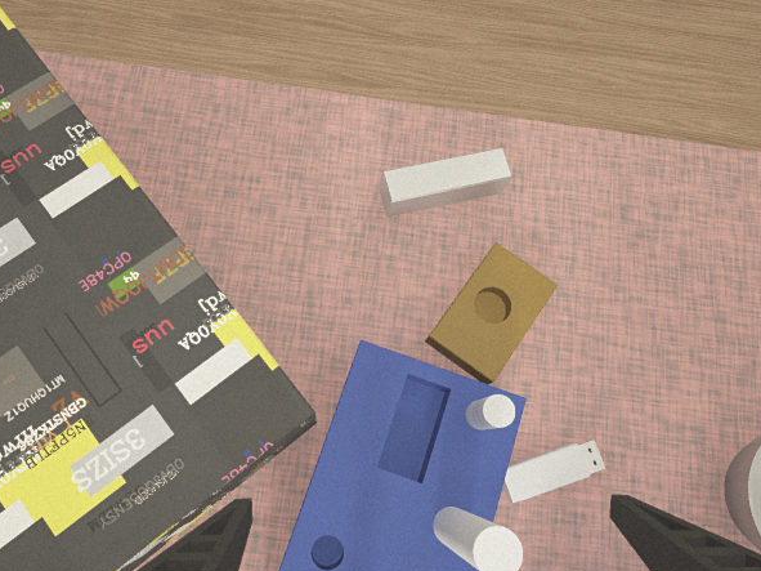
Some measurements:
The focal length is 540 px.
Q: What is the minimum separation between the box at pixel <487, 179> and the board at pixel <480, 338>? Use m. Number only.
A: 0.03
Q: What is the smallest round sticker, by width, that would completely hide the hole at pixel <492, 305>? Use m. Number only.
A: 0.02
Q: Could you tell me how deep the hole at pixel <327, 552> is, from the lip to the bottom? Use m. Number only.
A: 0.01
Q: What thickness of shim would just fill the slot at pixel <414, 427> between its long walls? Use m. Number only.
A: 0.02
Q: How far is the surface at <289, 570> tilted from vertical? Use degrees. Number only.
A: 90
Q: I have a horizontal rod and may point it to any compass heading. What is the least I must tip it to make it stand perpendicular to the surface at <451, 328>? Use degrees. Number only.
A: 90
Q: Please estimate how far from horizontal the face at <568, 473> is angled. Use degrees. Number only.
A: 0
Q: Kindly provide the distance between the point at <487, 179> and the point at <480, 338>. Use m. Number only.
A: 0.08
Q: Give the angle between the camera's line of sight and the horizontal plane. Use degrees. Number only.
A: 72
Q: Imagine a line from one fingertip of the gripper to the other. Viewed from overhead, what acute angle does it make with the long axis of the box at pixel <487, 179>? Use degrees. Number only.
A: 13
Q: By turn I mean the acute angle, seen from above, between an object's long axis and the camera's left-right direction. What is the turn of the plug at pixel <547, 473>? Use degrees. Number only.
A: 19
